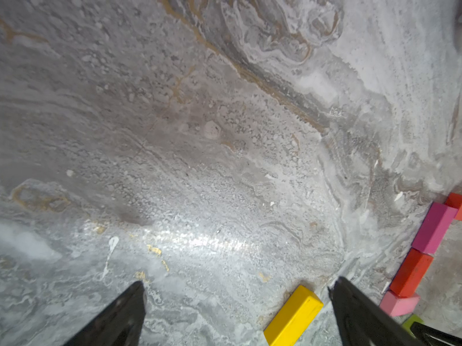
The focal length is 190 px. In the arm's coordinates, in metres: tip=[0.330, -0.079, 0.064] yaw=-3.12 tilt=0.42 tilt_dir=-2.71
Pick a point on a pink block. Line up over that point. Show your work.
Pink block: at (439, 216)
Going straight down, the gripper lands at: (213, 232)
Error right in the image ≈ 0.271 m
Error up in the image ≈ -0.036 m (measured in the arm's xy plane; from this camera angle, the point appears above the landing spot)
Image right, in the arm's axes = (cos(yaw), sin(yaw)) = (cos(-3.12), sin(-3.12)) = (-1.000, -0.022)
Image up, in the arm's axes = (-sin(yaw), cos(yaw)) = (0.022, -1.000)
Move = error right × image right + error up × image up = 0.271 × (-1.000, -0.022) + (-0.036) × (0.022, -1.000) = (-0.272, 0.030) m
Target = tip + move = (0.330, -0.079) + (-0.272, 0.030) = (0.058, -0.049) m
Distance to move = √((-0.272)² + 0.030²) = 0.274 m
Already lined up (within 0.02 m)? 0.274 ≥ 0.02, so no
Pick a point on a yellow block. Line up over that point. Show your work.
Yellow block: at (303, 305)
Going straight down, the gripper lands at: (213, 232)
Error right in the image ≈ 0.077 m
Error up in the image ≈ -0.084 m
Image right, in the arm's axes = (cos(yaw), sin(yaw)) = (cos(-3.12), sin(-3.12)) = (-1.000, -0.022)
Image up, in the arm's axes = (-sin(yaw), cos(yaw)) = (0.022, -1.000)
Move = error right × image right + error up × image up = 0.077 × (-1.000, -0.022) + (-0.084) × (0.022, -1.000) = (-0.079, 0.082) m
Target = tip + move = (0.330, -0.079) + (-0.079, 0.082) = (0.251, 0.003) m
Distance to move = √((-0.079)² + 0.082²) = 0.114 m
Already lined up (within 0.02 m)? 0.114 ≥ 0.02, so no
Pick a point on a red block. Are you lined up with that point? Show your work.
Red block: at (413, 269)
Going straight down, the gripper lands at: (213, 232)
Error right in the image ≈ 0.251 m
Error up in the image ≈ -0.103 m
Image right, in the arm's axes = (cos(yaw), sin(yaw)) = (cos(-3.12), sin(-3.12)) = (-1.000, -0.022)
Image up, in the arm's axes = (-sin(yaw), cos(yaw)) = (0.022, -1.000)
Move = error right × image right + error up × image up = 0.251 × (-1.000, -0.022) + (-0.103) × (0.022, -1.000) = (-0.253, 0.097) m
Target = tip + move = (0.330, -0.079) + (-0.253, 0.097) = (0.077, 0.018) m
Distance to move = √((-0.253)² + 0.097²) = 0.271 m
Lined up (within 0.02 m)? 0.271 ≥ 0.02, so no
